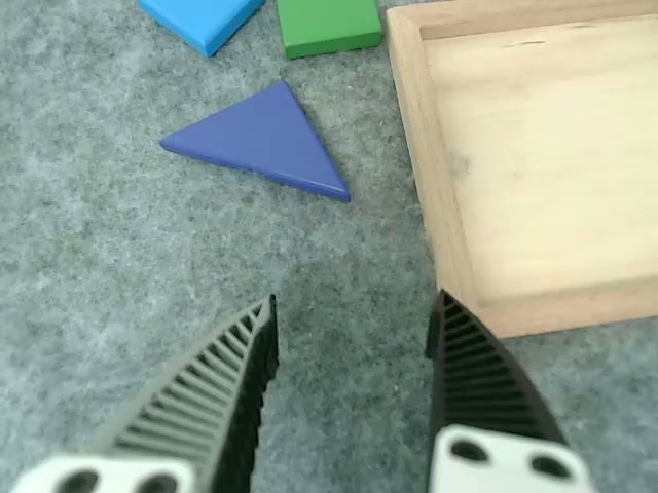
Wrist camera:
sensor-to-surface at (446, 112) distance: 5.3 inches.
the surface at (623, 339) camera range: 4.6 inches.
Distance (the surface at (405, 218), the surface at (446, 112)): 1.3 inches.
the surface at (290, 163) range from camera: 4.9 inches.
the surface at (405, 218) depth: 5.0 inches.
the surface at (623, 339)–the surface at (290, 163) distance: 3.8 inches.
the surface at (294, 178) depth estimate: 4.9 inches.
